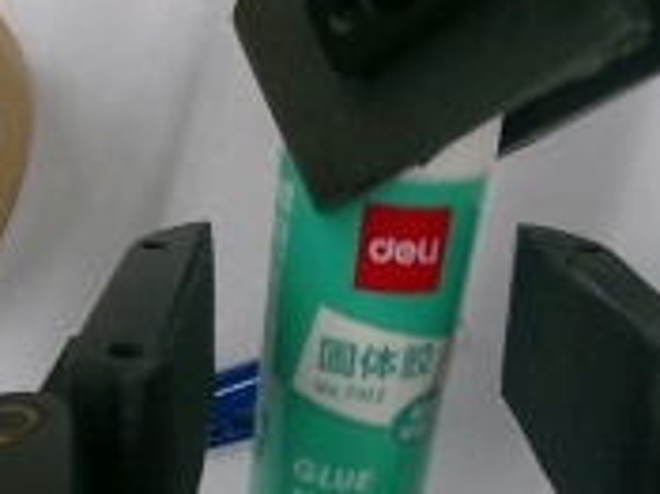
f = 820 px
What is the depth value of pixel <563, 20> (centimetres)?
6.5

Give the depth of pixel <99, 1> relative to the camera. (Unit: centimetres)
18.8

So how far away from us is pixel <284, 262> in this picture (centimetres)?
9.8

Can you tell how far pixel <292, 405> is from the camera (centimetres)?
10.2

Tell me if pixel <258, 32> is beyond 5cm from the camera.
Yes.

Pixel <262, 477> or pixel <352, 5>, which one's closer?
pixel <352, 5>

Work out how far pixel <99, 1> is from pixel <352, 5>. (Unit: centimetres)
13.1

